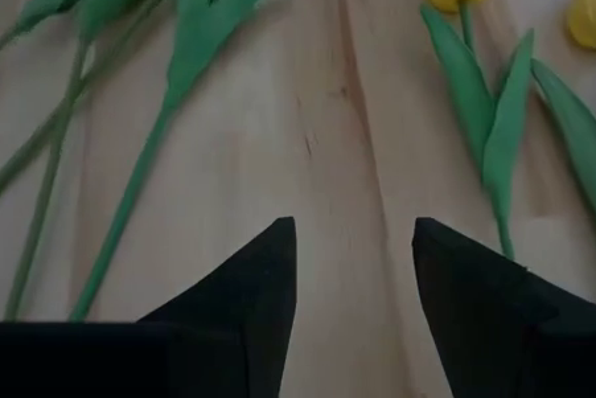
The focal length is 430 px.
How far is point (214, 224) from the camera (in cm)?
19.1
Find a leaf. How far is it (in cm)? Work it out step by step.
Pixel: (471, 98)
Edges: (449, 87), (483, 75)
Size in the image = sqrt((483 - 449)**2 + (87 - 75)**2) = 36 px
Real size ~ 1.8 cm
Depth = focal length * real size / size in the image = 430 * 1.8 / 36 = 21.5 cm
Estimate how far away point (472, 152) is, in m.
0.206
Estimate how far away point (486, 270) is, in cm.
7.5
